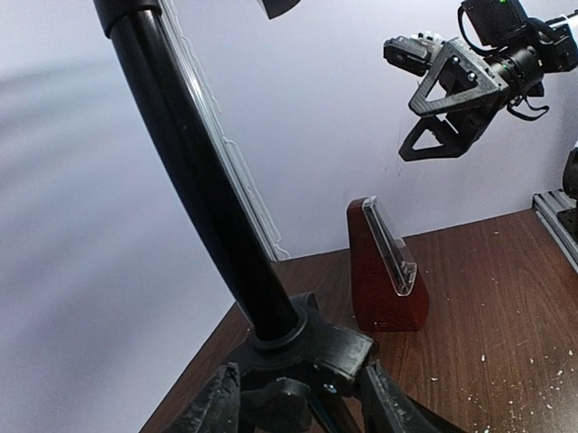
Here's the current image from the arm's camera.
Euclidean distance to the pole at (194,172) from fingertips = 0.077 m
Euclidean distance to the tripod hub at (307,346) from fingertips = 0.016 m
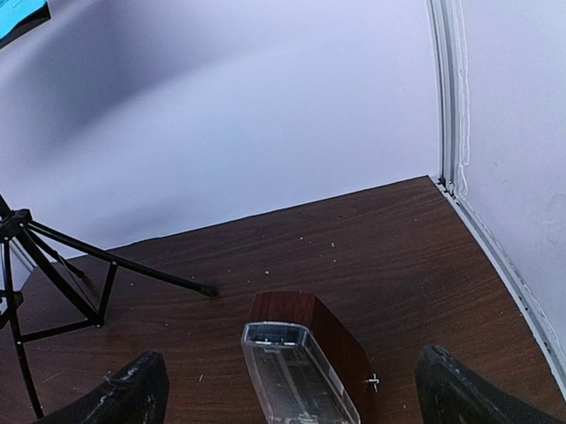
Euclidean distance to the metronome at (305,353) from fingertips = 0.059 m
Euclidean distance to the tripod legs at (50,272) from fingertips = 0.440 m
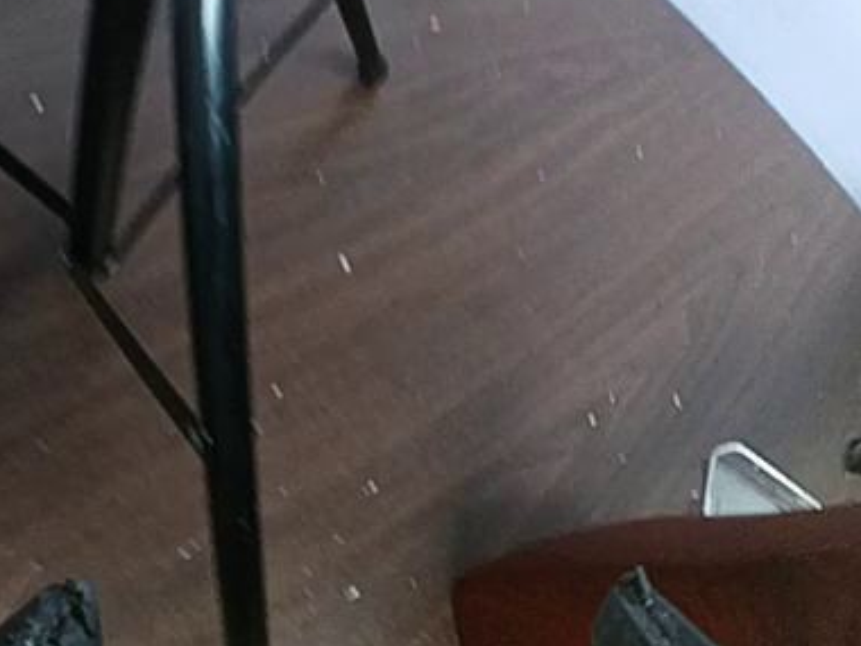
Euclidean distance to the tripod leg at (202,266) from fingertips = 0.085 m
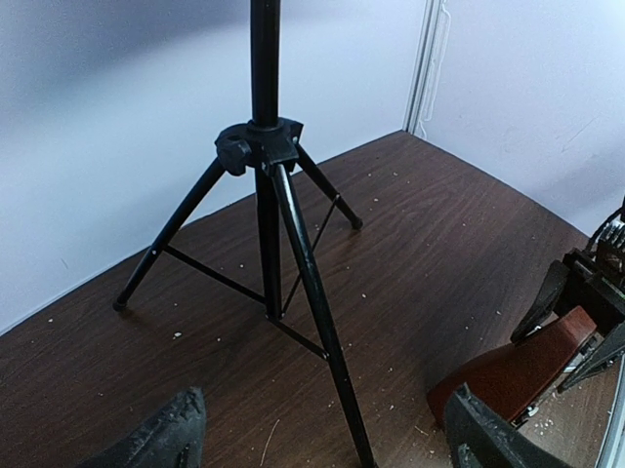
Euclidean distance to the tripod hub at (265,146) from fingertips = 0.168 m
